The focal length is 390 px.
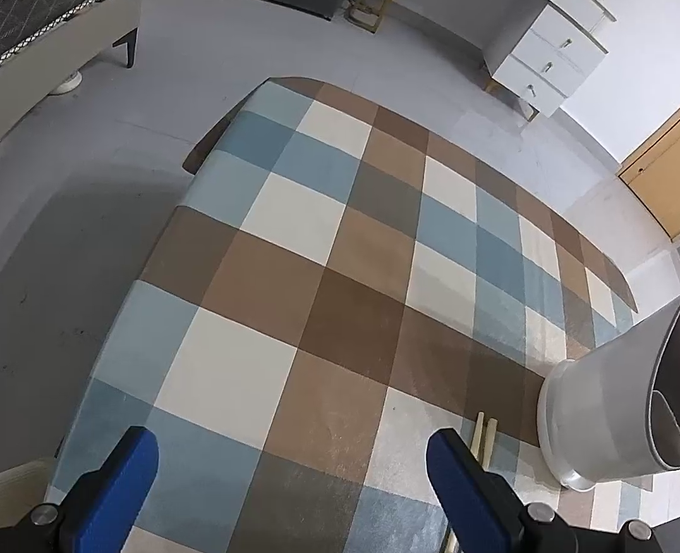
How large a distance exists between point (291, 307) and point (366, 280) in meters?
0.061

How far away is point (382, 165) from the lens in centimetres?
34.8

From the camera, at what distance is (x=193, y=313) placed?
213 millimetres

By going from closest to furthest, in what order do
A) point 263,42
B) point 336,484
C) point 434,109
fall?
point 336,484, point 263,42, point 434,109

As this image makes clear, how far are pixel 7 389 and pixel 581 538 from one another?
2.104 ft

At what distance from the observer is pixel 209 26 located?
103.9 cm

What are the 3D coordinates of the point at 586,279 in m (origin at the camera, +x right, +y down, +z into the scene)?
(0.311, -0.008, 0.420)

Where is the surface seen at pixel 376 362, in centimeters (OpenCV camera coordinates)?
(2.4, 5.4, 24.4)

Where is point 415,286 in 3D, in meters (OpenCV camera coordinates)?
(0.056, 0.007, 0.288)

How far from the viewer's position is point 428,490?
213mm

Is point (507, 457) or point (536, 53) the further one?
point (536, 53)

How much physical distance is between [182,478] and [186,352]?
69 mm

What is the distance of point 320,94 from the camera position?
37.4cm

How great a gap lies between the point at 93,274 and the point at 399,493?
560 millimetres

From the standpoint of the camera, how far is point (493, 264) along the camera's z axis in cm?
34.3

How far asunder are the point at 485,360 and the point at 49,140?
34.01 inches

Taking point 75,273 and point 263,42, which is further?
point 263,42

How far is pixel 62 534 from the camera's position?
1.97 inches

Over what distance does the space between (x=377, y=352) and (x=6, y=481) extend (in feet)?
1.033

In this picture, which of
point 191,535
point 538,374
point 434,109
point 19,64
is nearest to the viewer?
point 191,535

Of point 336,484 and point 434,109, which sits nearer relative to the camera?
point 336,484

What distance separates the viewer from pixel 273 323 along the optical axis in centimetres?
22.9

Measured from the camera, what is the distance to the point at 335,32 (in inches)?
51.03
